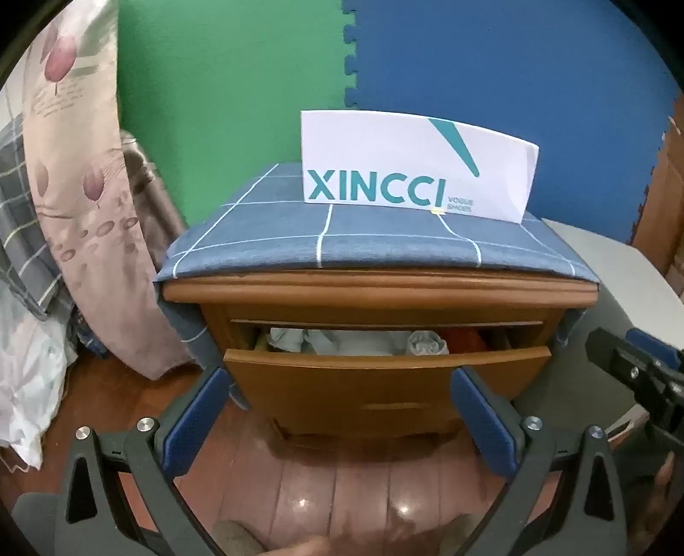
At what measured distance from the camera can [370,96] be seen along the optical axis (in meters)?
0.465

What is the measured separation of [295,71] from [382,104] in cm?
20.3

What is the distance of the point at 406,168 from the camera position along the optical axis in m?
0.305

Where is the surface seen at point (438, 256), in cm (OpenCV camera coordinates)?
(9.0, -2.1, 23.7)

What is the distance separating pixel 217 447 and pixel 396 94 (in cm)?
88.9

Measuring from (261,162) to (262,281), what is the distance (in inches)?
17.52

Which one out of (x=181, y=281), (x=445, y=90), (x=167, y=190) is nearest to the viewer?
(x=181, y=281)

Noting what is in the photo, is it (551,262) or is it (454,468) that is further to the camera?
(454,468)

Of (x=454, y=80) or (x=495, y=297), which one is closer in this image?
(x=495, y=297)

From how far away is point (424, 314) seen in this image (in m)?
0.262

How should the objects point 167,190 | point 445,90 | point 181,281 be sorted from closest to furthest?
point 181,281
point 445,90
point 167,190

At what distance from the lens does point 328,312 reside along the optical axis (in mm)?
257

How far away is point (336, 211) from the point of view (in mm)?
317

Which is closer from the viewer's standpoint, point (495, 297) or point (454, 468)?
point (495, 297)

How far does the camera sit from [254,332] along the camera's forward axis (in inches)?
13.72

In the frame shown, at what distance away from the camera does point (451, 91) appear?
0.431 meters

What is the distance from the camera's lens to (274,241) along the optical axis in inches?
9.55

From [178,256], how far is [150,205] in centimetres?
51.2

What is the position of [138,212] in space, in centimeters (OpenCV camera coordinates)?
(-54.9, -18.6, 54.4)

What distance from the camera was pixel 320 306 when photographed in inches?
9.64

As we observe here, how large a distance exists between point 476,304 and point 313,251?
16.8 centimetres

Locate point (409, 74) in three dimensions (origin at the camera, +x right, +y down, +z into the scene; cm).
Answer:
(14.3, -43.0, 42.2)

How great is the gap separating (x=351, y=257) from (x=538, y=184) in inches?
24.95
